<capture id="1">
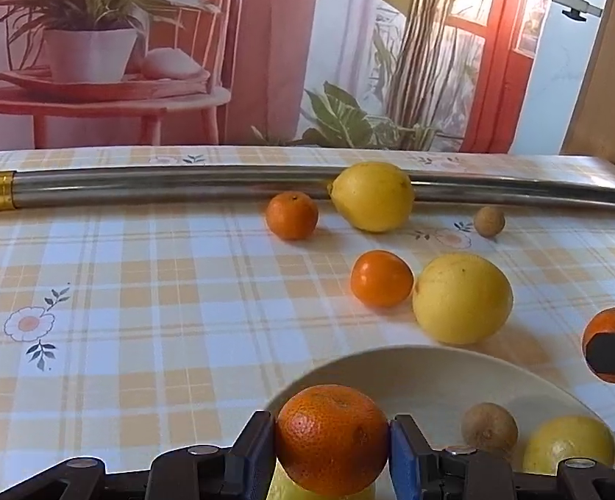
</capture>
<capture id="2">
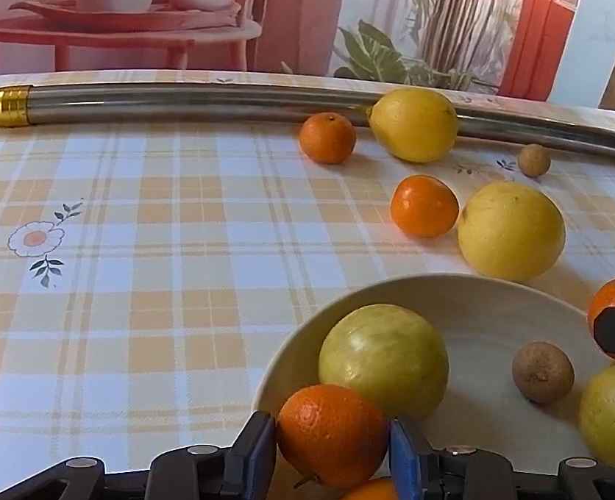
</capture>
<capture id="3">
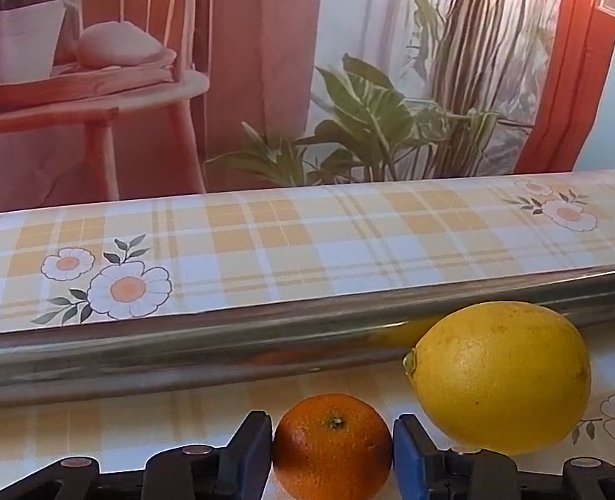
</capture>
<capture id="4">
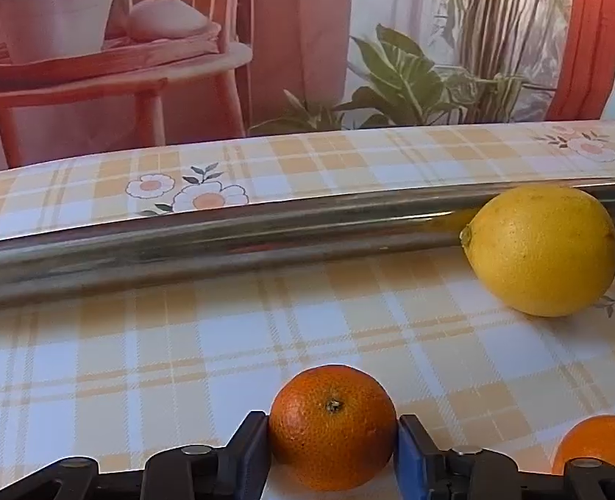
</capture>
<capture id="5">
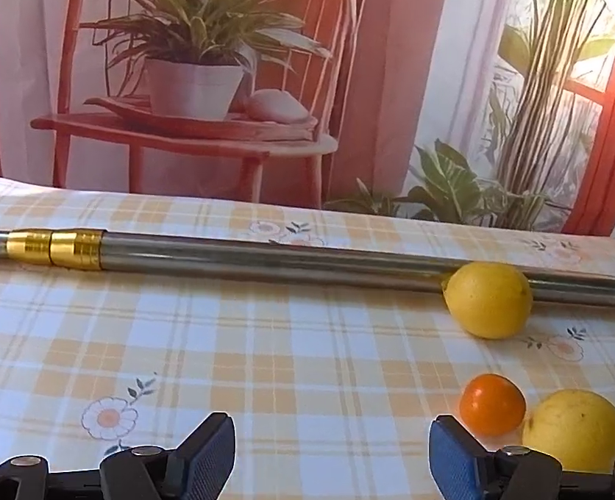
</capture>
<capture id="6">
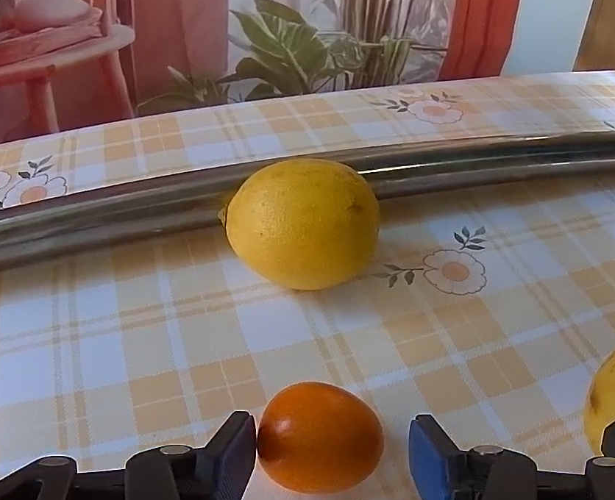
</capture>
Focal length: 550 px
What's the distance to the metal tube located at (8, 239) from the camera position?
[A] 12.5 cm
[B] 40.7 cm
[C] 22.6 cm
[C] 22.6 cm
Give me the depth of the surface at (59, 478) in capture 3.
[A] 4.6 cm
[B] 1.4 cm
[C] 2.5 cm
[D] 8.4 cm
[D] 8.4 cm
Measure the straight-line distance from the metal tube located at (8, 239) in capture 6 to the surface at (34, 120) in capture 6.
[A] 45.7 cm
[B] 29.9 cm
[A] 45.7 cm
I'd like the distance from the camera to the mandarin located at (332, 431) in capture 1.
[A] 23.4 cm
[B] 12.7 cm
[B] 12.7 cm
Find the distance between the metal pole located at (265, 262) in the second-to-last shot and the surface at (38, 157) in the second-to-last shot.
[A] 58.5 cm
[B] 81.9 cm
[A] 58.5 cm
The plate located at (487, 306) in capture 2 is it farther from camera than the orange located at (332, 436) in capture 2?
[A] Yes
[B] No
[A] Yes
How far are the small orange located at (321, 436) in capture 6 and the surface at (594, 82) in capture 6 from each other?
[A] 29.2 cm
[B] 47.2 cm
[B] 47.2 cm
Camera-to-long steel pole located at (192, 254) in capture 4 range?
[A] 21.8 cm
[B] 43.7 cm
[A] 21.8 cm
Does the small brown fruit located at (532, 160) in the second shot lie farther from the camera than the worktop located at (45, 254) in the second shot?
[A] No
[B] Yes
[B] Yes
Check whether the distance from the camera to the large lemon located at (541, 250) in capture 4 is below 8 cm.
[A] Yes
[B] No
[B] No
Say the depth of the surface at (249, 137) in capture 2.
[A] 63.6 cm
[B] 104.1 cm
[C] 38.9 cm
[C] 38.9 cm
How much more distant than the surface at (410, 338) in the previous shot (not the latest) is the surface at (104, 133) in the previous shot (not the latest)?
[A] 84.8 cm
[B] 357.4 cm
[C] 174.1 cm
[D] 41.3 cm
[D] 41.3 cm
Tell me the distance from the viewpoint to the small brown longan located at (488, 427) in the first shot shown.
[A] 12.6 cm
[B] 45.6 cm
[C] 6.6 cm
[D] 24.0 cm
[D] 24.0 cm
